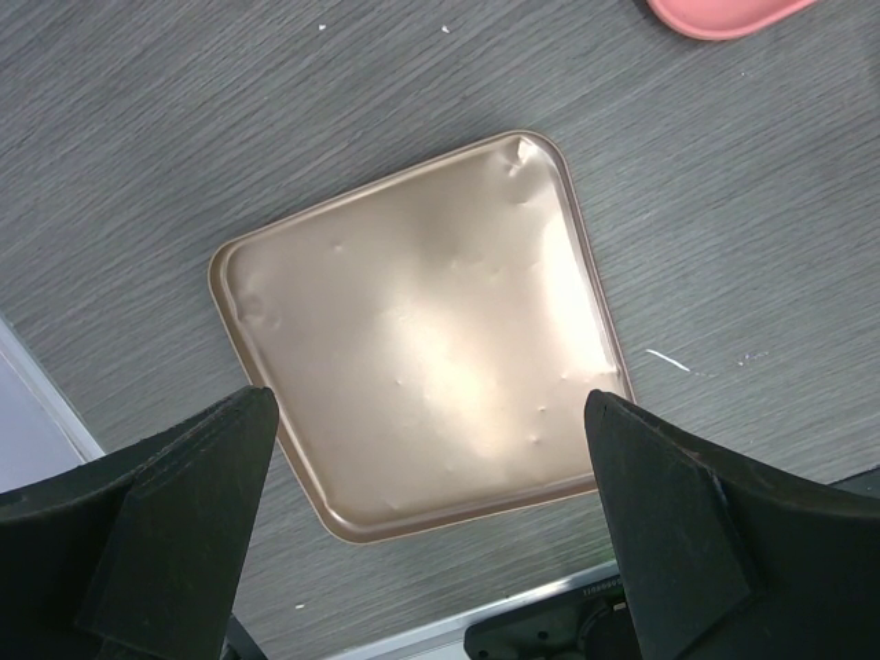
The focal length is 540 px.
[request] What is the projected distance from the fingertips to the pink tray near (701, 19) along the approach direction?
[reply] Estimated 15.4 centimetres.
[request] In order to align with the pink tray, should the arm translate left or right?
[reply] Hmm, right.
